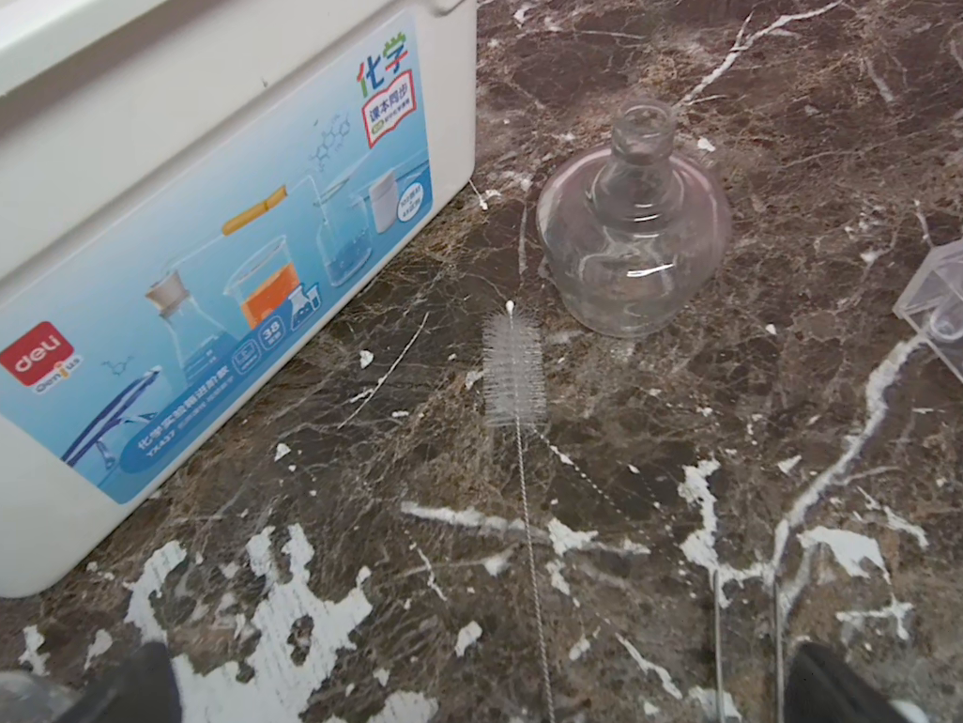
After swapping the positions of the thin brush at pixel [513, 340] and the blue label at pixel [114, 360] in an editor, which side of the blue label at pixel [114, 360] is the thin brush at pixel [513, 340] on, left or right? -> left
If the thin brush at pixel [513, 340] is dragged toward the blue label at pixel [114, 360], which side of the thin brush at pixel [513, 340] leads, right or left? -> left
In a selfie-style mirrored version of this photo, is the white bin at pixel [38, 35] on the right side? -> yes
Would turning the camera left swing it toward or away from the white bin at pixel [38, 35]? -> toward
